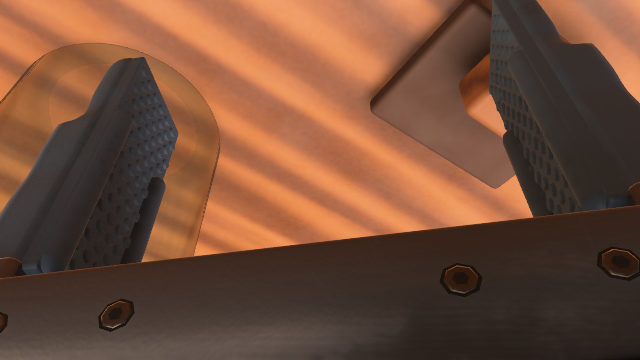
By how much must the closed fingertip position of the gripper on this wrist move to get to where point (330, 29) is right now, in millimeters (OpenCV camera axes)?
(7, -68, 194)

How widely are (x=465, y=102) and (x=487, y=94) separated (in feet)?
0.051

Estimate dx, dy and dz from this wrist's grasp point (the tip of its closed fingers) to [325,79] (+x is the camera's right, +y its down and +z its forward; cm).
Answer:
(0.4, -4.0, 22.0)

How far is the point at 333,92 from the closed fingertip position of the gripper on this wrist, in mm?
230

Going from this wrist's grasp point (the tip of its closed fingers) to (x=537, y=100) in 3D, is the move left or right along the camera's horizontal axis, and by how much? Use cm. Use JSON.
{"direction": "right", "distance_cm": 4.2}

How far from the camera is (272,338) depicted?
0.198ft

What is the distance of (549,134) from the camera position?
3.76 inches

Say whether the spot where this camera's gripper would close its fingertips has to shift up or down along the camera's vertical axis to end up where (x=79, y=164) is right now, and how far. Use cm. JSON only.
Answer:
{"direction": "down", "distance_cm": 2.8}

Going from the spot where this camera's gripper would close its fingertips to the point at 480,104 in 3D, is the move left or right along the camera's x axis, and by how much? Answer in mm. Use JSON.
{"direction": "right", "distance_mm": 91}

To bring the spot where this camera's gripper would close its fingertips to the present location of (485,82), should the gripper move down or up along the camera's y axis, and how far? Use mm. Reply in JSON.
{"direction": "up", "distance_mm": 25}

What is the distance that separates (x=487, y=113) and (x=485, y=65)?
29 millimetres

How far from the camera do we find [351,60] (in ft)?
1.180

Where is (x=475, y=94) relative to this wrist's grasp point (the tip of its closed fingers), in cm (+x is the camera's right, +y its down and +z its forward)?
(8.9, -1.8, 15.1)

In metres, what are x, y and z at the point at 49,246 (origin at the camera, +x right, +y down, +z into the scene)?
(-0.049, 0.012, 0.095)

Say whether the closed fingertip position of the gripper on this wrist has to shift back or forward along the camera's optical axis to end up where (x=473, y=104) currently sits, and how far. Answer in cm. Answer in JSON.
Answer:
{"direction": "forward", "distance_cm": 14.9}

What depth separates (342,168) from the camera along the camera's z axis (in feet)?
1.401

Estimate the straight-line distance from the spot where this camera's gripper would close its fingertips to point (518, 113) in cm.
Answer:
5.6

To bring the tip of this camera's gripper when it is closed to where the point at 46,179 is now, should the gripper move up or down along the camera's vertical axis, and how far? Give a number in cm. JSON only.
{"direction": "down", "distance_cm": 3.1}

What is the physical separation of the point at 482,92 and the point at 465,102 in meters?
0.013

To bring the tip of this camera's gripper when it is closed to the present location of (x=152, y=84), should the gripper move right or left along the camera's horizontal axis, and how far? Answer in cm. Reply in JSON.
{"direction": "left", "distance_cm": 4.7}
